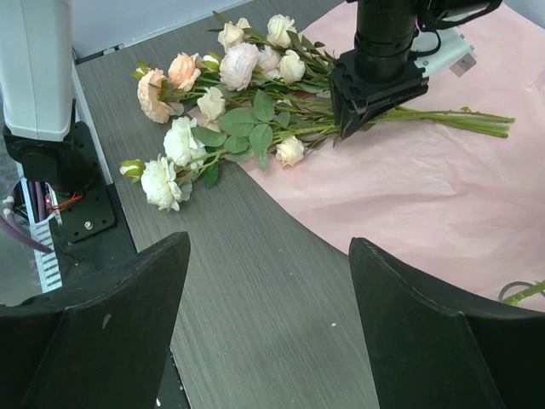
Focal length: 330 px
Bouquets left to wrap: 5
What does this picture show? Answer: A black robot gripper is holding a bunch of white and peach flowers by the stems over a grey table partly covered with pink paper.
What distance is the spread pink paper at pixel 426,188 from the camera at? Tell me briefly. Answer: Around 0.465 m.
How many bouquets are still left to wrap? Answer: 5 bouquets
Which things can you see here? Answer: Flowers, pink paper, a grey table, robot arm parts, wires and black gripper fingers.
closer one? the flowers at pixel 239,77 / the spot at 489,77
Answer in a sentence. Answer: The nearer one is the flowers at pixel 239,77.
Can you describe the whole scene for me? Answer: White and peach flowers with green leaves lie across a grey wood-grain table and a sheet of pink paper, with a black robot gripper around their stems. On the left is a white and black piece of robot hardware with some wires near its base. Two dark gripper fingers reach in from the bottom of the view.
Depth estimate for the spot at 387,149, please. Answer in a sentence. Answer: The spot at 387,149 sits about 0.498 m away.
